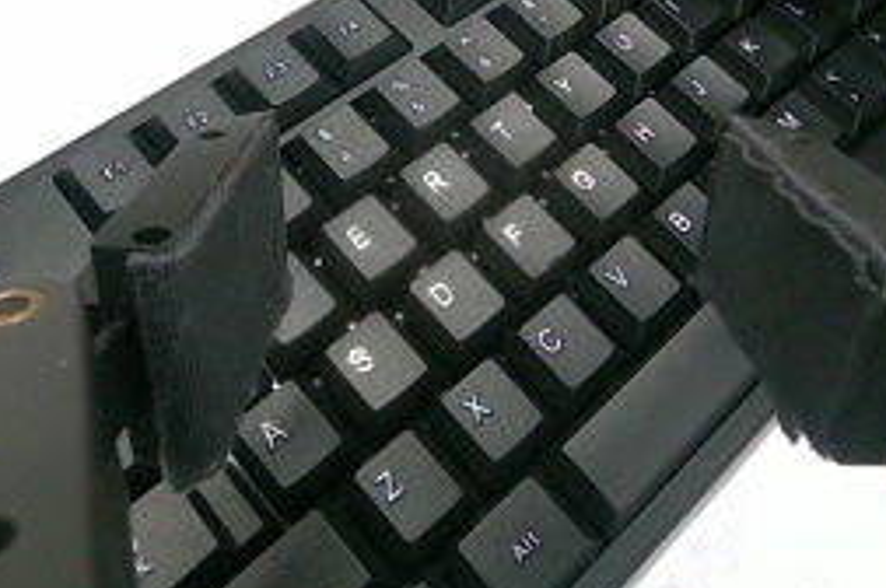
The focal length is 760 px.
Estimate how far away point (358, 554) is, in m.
0.118
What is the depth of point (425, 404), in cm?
13.2
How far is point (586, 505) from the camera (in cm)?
12.7
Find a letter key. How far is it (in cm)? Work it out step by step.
Location: (474, 295)
Edges: (418, 274), (485, 341)
Size in the image = √((485 - 418)² + (341 - 274)²) = 95 px
Real size ≈ 1.7 cm
Distance from the camera = focal length · real size / size in the image = 760 · 1.7 / 95 = 13.6 cm
